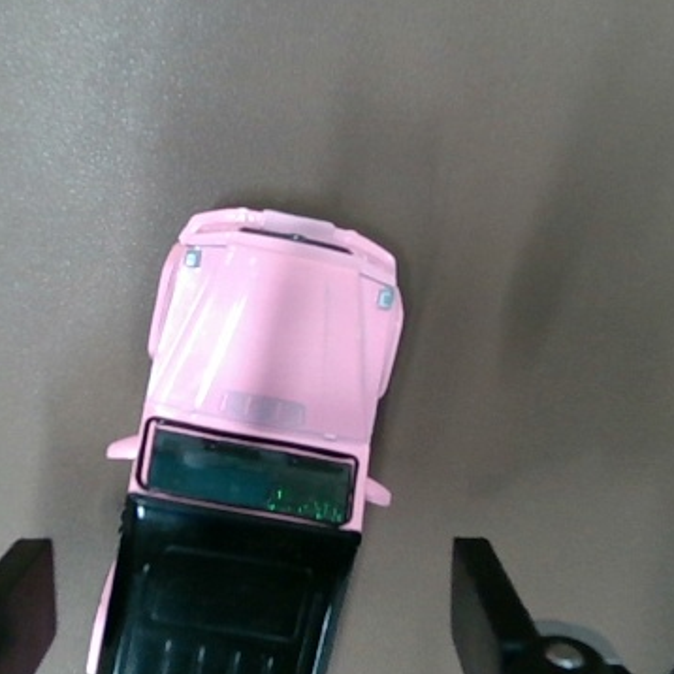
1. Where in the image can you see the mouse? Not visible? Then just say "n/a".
n/a
2. to point at the jeep at (270, 371) how must the gripper move in left right and up down
(in inches) Use a full sentence. Not visible? Then just say "n/a".
The horizontal and vertical correction to target the jeep at (270, 371) is 0.2 inches to the right and 1.8 inches up.
